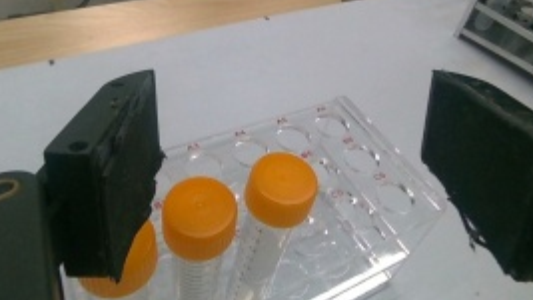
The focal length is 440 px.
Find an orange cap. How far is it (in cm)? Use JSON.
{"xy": [280, 189], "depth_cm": 12.6}
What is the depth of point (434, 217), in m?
0.188
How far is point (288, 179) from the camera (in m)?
0.129
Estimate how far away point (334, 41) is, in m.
0.411
